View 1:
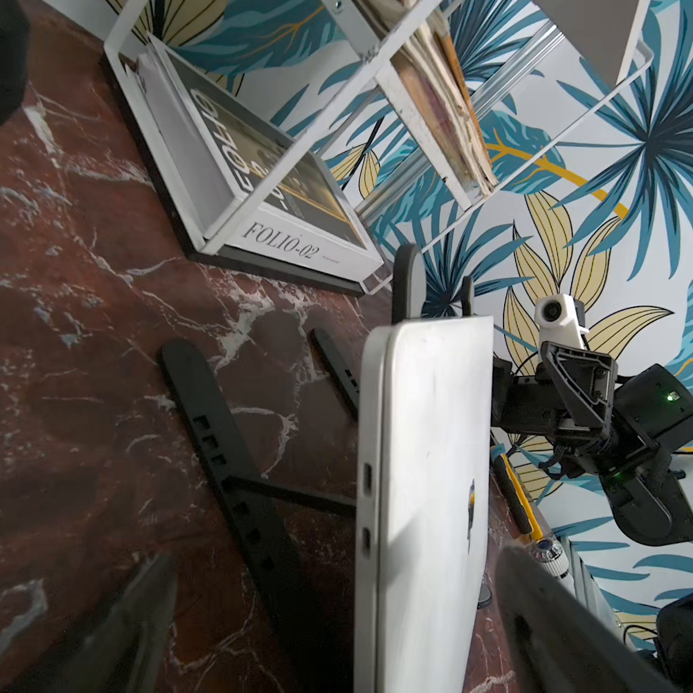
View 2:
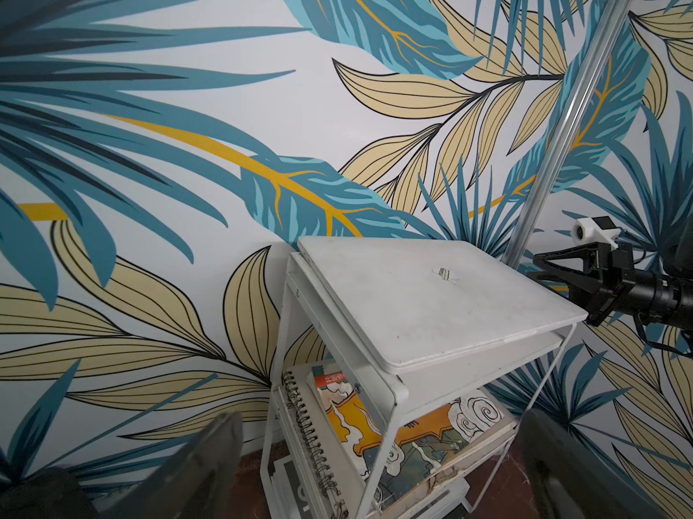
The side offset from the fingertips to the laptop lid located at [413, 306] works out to 33 mm to the right.
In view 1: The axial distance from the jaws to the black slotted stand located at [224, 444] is 101 mm.
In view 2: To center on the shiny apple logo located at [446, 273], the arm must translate right.
